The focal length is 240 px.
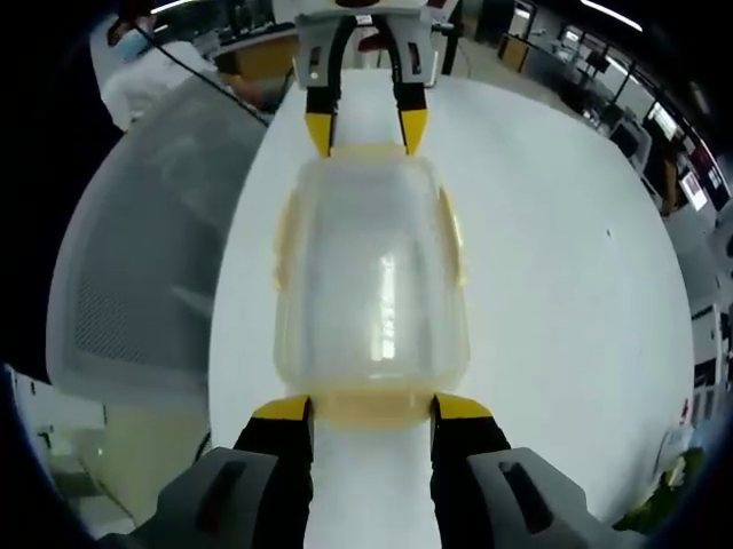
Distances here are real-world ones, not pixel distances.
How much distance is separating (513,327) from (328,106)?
0.26 meters

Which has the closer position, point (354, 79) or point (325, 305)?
point (325, 305)

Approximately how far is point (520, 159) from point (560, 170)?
0.347ft

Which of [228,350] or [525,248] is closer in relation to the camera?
[228,350]

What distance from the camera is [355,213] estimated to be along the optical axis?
0.20 metres

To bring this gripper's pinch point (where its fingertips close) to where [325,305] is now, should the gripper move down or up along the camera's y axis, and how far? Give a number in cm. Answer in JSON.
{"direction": "up", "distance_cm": 3.7}

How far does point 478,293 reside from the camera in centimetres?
22.7

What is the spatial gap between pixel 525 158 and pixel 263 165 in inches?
16.52

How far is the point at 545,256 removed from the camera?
0.24 metres

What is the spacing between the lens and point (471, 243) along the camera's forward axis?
0.25 meters

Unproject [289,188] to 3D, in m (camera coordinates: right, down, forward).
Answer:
(-0.101, -0.116, 0.273)

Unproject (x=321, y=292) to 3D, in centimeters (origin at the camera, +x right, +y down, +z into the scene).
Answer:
(-3.8, 0.8, 18.5)

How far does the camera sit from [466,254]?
24.2 centimetres

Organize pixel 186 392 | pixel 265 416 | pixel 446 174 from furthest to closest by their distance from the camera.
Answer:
pixel 446 174
pixel 186 392
pixel 265 416

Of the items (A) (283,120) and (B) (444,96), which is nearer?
(A) (283,120)

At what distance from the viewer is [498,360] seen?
0.20 metres

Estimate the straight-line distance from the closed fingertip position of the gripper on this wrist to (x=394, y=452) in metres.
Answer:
0.11

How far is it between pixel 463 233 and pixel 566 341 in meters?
0.18

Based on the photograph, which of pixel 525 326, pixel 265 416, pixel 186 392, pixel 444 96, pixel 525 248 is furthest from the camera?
pixel 444 96

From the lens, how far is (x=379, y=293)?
18.5cm

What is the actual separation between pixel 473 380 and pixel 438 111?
432 millimetres

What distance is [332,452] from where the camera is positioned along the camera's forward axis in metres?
0.17

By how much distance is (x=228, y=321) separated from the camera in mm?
214

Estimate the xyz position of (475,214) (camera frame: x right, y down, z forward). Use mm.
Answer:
(126, -81, 262)

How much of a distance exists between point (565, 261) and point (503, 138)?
246 millimetres

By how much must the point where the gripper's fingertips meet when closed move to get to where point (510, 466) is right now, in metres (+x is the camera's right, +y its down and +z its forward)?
(0.029, -0.002, -0.082)

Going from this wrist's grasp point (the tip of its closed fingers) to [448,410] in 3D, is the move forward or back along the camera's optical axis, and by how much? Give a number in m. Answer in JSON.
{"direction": "back", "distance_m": 0.040}
